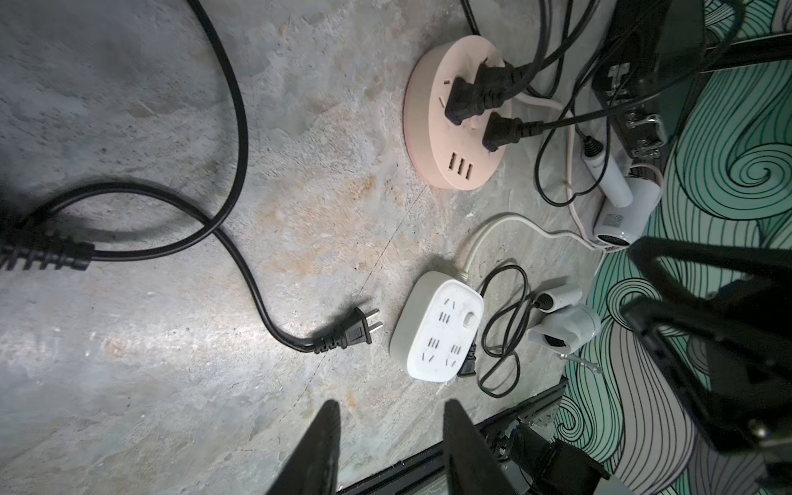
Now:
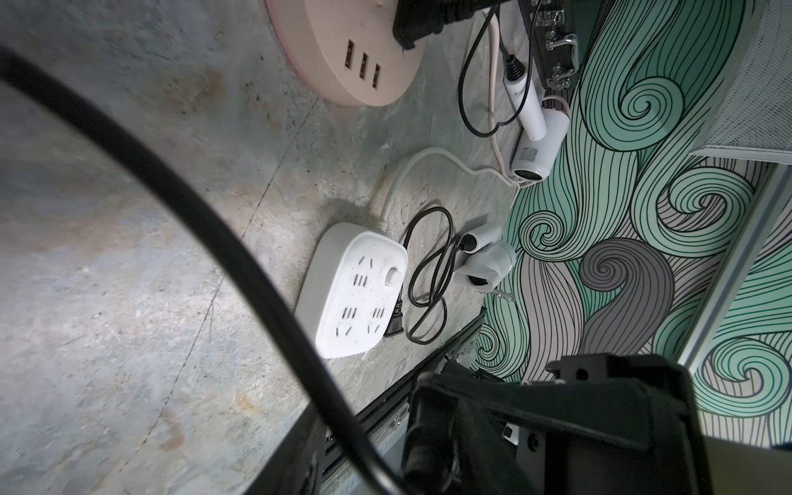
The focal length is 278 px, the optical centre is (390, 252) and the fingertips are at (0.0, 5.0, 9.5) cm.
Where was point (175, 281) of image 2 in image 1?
[331, 298]
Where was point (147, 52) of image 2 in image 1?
[345, 170]
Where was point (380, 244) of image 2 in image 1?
[462, 291]
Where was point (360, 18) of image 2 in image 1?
[461, 138]
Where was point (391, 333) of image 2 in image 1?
[464, 374]
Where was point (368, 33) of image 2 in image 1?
[465, 147]
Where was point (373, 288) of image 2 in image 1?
[453, 326]
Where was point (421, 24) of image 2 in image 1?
[503, 138]
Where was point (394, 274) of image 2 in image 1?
[471, 318]
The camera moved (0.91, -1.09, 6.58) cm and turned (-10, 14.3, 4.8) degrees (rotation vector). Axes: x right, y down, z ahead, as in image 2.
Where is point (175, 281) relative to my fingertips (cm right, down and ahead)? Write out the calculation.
Same point in image 1: (331, 298)
Lens distortion: small
Without the rotation = (331, 298) rotated by (10, -14.3, -4.8) degrees = (257, 259)
Shift in x = 257 - 175 = 82 px
Pixels from centre = 257 - 390 = -133 px
Depth = (focal length * move right - pixels from centre * move ahead) / shift = (278 * 0.91 - (-133) * 6.58) / 82 = (252.98 - (-875.14)) / 82 = 1128.12 / 82 = 13.8 cm
Right of the camera = (x - centre x) * depth / focal length = (175 - 390) * 13.8 / 278 = -10.7 cm
Down from the camera = (y - centre y) * depth / focal length = (281 - 252) * 13.8 / 278 = 1.4 cm
From the fingertips = (right, down, depth) - fingertips = (-10.7, 1.4, 13.8) - (0.0, 5.0, 9.5) = (-10.7, -3.6, 4.3) cm
Is that point where the fingertips would close? no
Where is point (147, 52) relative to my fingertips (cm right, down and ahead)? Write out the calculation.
Same point in image 1: (345, 170)
Lens distortion: small
Without the rotation = (345, 170) rotated by (10, -14.3, -4.8) degrees = (252, 112)
Shift in x = 252 - 147 = 105 px
Pixels from centre = 252 - 390 = -138 px
Depth = (focal length * move right - pixels from centre * move ahead) / shift = (278 * 0.91 - (-138) * 6.58) / 105 = (252.98 - (-908.04)) / 105 = 1161.02 / 105 = 11.1 cm
Right of the camera: about -9.8 cm
Down from the camera: about -7.6 cm
From the fingertips = (right, down, depth) - fingertips = (-9.8, -7.6, 11.1) - (0.0, 5.0, 9.5) = (-9.8, -12.6, 1.6) cm
Is that point where the fingertips would close? no
